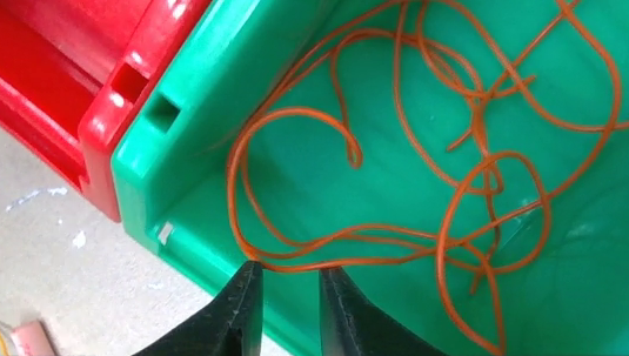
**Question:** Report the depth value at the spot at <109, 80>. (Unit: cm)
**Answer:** Somewhere near 11.2 centimeters.

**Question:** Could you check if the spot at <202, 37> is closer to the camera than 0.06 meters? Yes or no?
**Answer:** No.

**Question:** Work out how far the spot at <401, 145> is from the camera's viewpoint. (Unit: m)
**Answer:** About 0.180 meters from the camera.

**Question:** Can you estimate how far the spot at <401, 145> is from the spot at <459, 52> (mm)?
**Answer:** ~35 millimeters

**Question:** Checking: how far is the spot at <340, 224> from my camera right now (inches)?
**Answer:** 7.4 inches or so.

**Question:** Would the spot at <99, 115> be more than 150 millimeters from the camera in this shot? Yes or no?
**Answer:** No.

